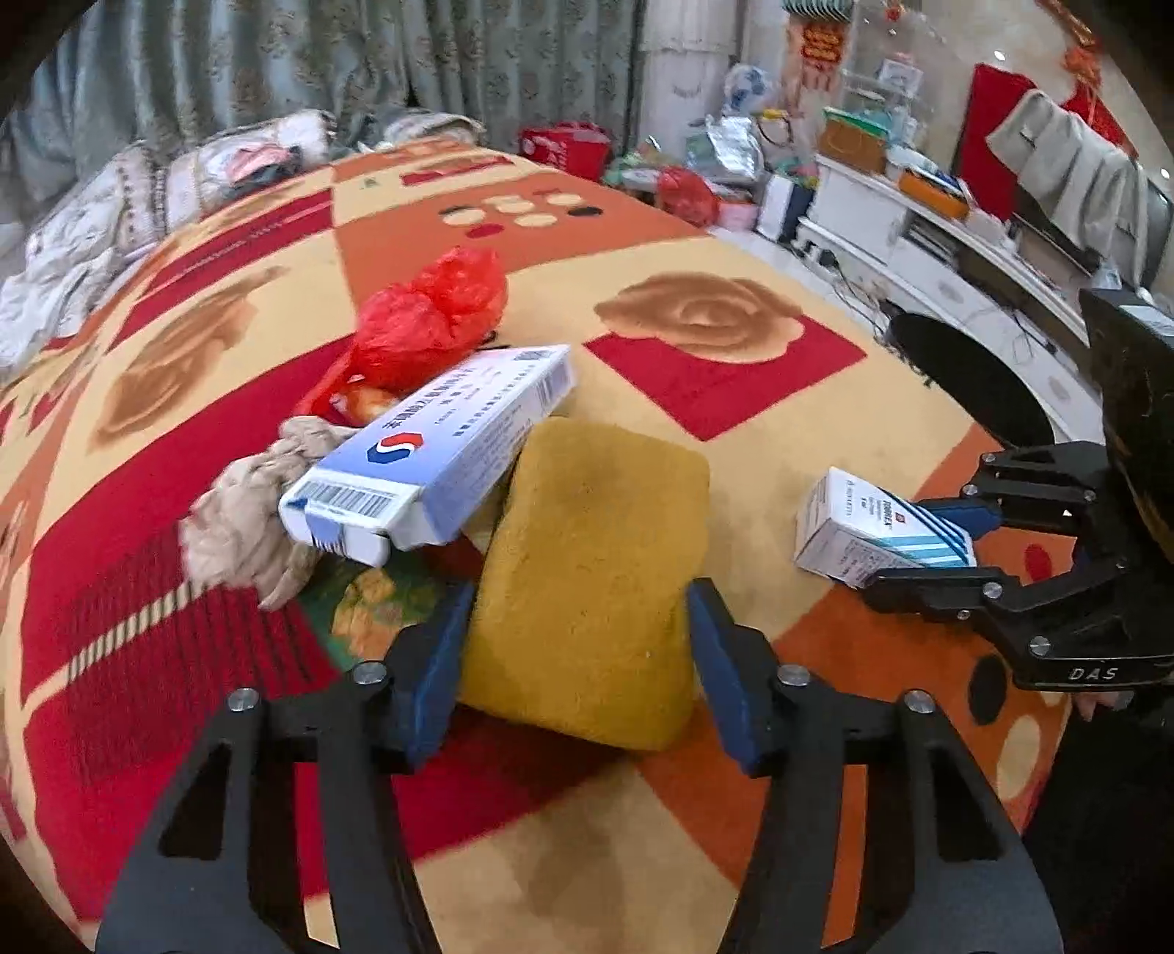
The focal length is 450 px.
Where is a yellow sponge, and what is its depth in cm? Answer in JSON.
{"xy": [577, 643], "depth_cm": 10.4}
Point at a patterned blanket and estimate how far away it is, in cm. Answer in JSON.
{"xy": [540, 839], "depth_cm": 9.6}
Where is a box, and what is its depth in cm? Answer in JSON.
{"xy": [413, 475], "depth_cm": 11.4}
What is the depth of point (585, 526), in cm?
12.3
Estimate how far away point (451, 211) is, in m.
0.375
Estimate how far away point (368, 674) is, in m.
0.074
